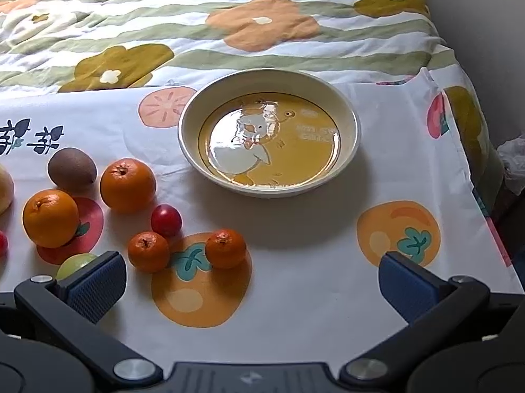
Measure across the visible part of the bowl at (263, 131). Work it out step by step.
Real span ~ 20.1 cm
Edge pixels: (179, 121), (358, 145)
Span in pixels = sqrt((358 - 179)**2 + (145 - 121)**2) = 181 px
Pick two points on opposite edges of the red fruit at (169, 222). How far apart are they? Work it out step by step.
Real span ~ 3.2 cm
Edge pixels: (152, 213), (181, 228)
Span in pixels = sqrt((181 - 152)**2 + (228 - 213)**2) = 33 px
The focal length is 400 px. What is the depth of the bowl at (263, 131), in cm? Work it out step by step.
Distance from the camera = focal length * real span / span in pixels = 400 * 20.1 / 181 = 44.4 cm
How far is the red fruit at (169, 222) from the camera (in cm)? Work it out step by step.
Distance from the camera = focal length * real span / span in pixels = 400 * 3.2 / 33 = 38.8 cm
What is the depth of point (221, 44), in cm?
93.4
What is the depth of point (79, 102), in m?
0.531
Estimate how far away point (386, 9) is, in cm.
102.5
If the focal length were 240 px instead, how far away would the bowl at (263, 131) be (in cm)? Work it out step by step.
Distance from the camera = focal length * real span / span in pixels = 240 * 20.1 / 181 = 26.7 cm
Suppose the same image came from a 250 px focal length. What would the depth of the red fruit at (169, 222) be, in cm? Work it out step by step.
Distance from the camera = focal length * real span / span in pixels = 250 * 3.2 / 33 = 24.2 cm
